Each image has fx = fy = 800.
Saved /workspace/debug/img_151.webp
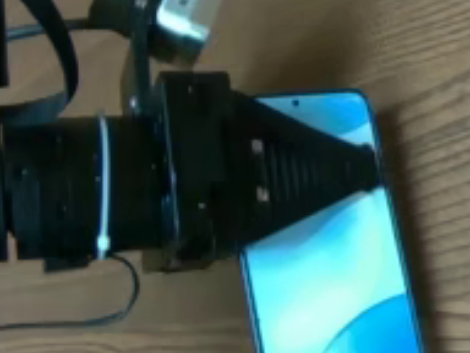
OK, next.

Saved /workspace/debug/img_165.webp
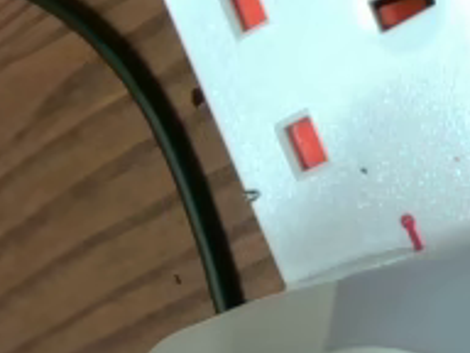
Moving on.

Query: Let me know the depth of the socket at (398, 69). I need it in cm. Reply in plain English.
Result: I'd estimate 10.7 centimeters.
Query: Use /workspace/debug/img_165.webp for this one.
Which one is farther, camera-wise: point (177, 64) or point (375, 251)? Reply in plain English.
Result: Point (177, 64), by depth.
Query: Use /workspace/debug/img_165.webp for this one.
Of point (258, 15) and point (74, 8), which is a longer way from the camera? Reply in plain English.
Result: The more distant is point (74, 8).
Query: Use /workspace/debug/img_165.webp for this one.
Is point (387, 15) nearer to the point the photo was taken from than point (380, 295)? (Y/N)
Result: N
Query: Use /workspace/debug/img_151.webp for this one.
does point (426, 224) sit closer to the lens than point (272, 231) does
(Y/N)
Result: N
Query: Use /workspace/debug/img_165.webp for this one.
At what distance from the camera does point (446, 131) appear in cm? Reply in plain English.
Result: Approximately 10.3 centimeters.
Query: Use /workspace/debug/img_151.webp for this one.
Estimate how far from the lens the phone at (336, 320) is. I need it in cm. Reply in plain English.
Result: Its depth is about 35.0 centimeters.
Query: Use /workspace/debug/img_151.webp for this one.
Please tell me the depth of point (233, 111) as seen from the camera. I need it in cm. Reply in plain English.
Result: Looks like 32.7 centimeters.
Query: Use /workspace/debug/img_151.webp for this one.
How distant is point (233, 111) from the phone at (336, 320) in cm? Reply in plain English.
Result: 10.3 centimeters or so.
